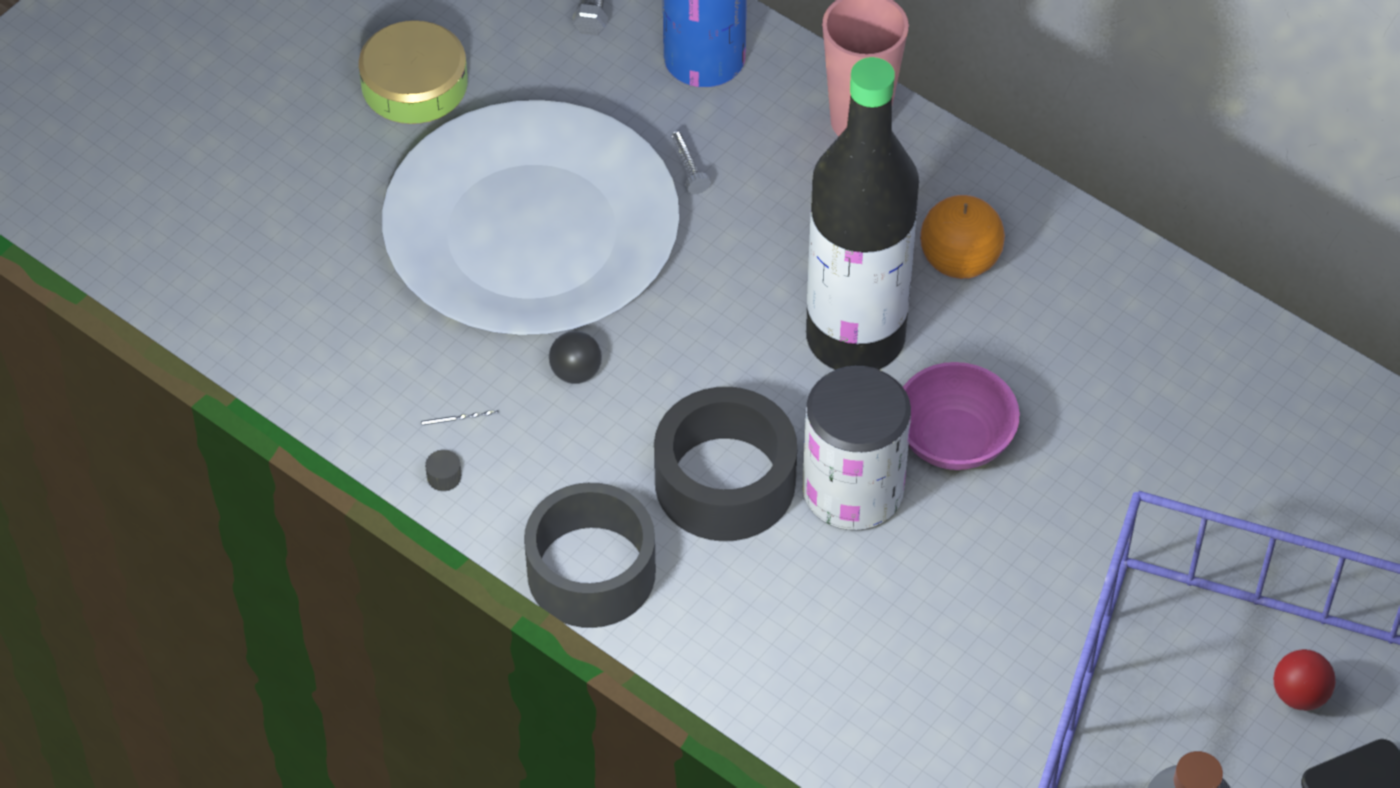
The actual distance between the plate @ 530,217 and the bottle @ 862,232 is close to 0.3 m.
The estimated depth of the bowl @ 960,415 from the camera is 2.4 m.
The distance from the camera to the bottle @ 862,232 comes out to 2.3 m.
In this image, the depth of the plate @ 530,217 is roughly 2.5 m.
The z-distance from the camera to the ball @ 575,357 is 2.4 m.
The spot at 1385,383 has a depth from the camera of 2.4 m.
